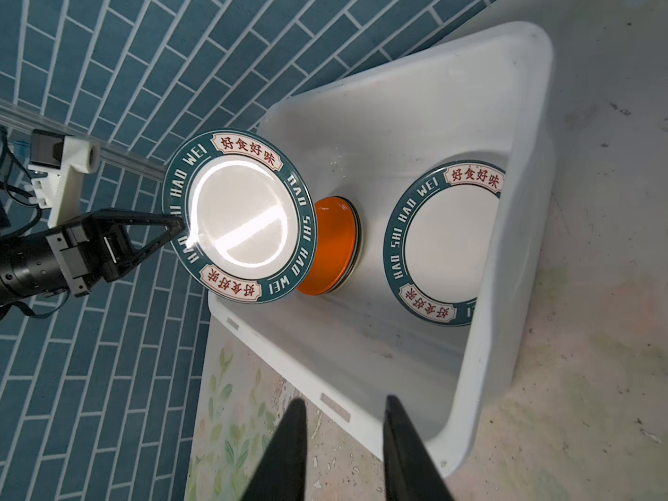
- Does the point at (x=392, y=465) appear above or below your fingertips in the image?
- below
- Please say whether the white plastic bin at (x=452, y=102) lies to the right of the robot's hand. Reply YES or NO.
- YES
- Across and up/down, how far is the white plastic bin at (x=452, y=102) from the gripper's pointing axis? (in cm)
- right: 12.5 cm and up: 4.9 cm
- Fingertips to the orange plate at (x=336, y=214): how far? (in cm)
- 41.4 cm
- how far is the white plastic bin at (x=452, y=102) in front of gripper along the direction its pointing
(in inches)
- 11.7 in
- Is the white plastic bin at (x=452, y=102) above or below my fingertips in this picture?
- above
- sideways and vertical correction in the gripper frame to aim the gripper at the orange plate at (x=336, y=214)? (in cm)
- right: 0.1 cm and down: 11.7 cm
